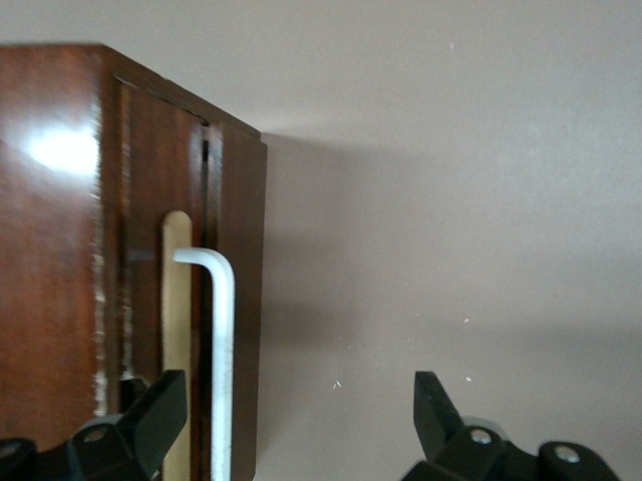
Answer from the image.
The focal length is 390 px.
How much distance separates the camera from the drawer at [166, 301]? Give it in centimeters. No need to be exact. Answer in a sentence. Relative to the camera, the drawer at [166, 301] sits at a depth of 22 centimeters.
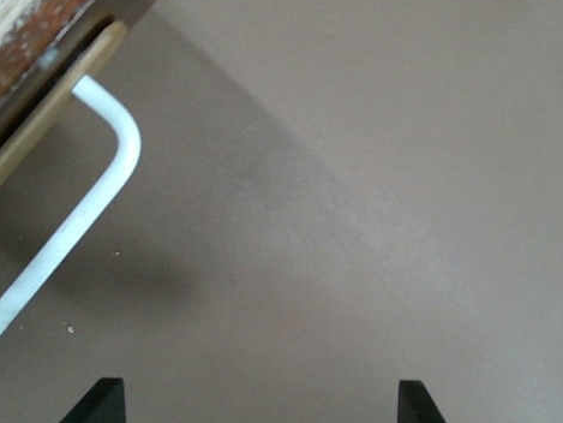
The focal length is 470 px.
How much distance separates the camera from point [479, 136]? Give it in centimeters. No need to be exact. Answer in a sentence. Relative to the camera, point [479, 136] sits at a depth of 36 centimeters.
